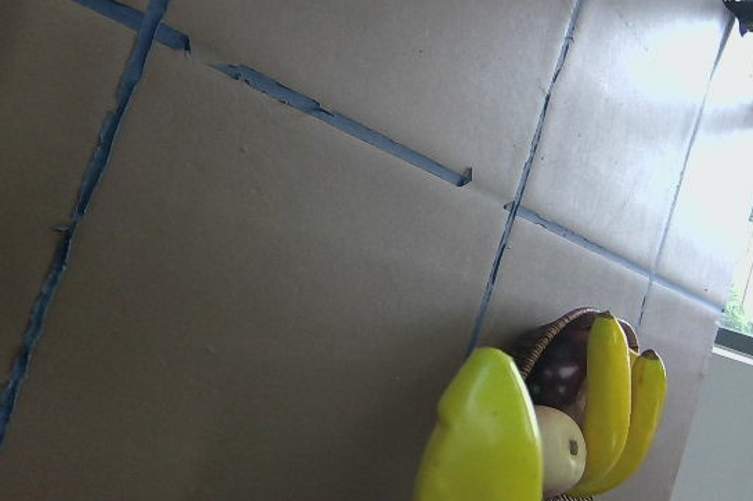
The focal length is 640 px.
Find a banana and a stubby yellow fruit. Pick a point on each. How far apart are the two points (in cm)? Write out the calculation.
Banana: at (609, 388), depth ≈ 61.4 cm
Stubby yellow fruit: at (562, 440), depth ≈ 59.1 cm
Offset in the image plane ≈ 6.6 cm
Depth offset = 61.4 − 59.1 = 2.3 cm
Straight-line distance = √(offset in the image plane² + depth offset²) = √(6.6² + 2.3²) = 7.0 cm
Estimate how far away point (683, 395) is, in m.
1.093
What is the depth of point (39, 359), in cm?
32.0
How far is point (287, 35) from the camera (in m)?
0.392
